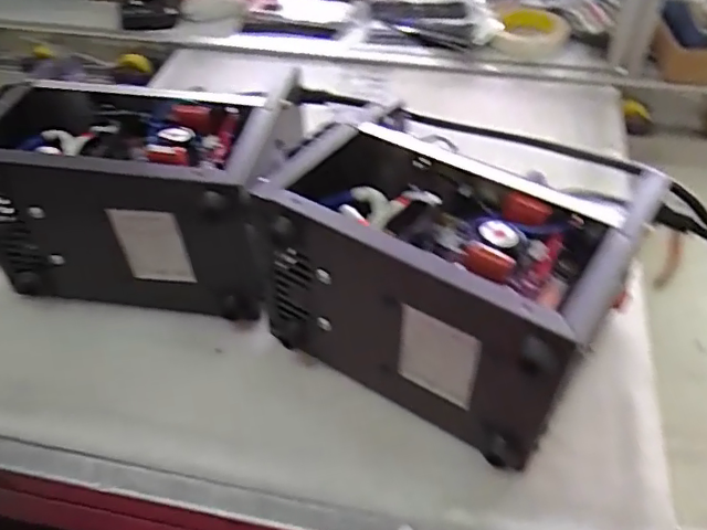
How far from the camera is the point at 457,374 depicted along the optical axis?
1.342ft

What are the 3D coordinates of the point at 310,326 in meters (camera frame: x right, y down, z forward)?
(-0.033, 0.048, 0.482)

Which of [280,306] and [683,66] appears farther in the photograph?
[683,66]

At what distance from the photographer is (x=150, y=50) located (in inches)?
34.65

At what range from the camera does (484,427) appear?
0.42m

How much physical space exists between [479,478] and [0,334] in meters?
0.42

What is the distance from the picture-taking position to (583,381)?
0.49 m

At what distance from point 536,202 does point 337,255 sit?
0.462ft

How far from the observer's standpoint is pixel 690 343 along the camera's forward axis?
60.6 cm

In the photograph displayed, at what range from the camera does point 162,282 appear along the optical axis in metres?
0.52

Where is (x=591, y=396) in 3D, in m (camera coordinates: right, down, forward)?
(0.185, 0.103, 0.481)

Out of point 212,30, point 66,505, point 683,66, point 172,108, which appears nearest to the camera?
point 66,505

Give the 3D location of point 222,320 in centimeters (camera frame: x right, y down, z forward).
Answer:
(-11.3, 4.8, 53.6)

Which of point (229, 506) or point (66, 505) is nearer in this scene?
point (229, 506)

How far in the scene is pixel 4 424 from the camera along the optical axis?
0.47 meters

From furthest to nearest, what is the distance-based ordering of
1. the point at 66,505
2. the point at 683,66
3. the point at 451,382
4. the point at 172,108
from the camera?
1. the point at 683,66
2. the point at 172,108
3. the point at 66,505
4. the point at 451,382

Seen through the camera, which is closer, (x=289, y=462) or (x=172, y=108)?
(x=289, y=462)

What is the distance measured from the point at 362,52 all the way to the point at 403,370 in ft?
1.80

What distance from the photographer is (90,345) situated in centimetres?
53.0

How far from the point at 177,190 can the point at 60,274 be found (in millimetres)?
163

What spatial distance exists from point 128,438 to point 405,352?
21.5 centimetres

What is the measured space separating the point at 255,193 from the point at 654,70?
61.8cm

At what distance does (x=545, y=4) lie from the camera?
0.90 m
